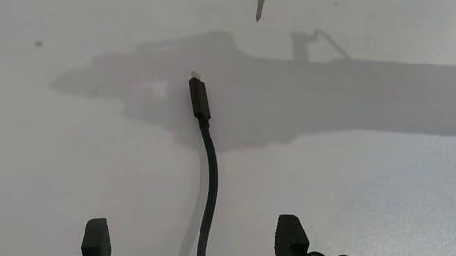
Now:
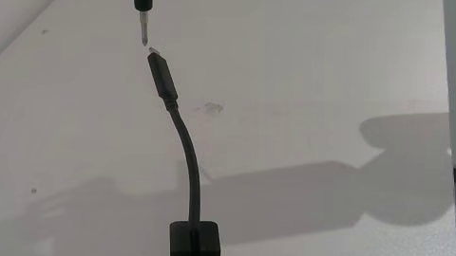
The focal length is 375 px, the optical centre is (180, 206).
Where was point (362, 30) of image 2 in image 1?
out of view
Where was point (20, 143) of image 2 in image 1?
out of view
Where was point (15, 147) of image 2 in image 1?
out of view
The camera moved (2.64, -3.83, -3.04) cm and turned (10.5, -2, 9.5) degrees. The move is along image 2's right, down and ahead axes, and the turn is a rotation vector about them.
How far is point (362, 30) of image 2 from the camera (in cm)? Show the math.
In image 1: out of view, so can't triangulate
Depth by eye ≈ 43.0 cm
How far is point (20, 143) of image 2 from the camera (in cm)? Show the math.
In image 1: out of view, so can't triangulate
Depth by eye ≈ 39.5 cm
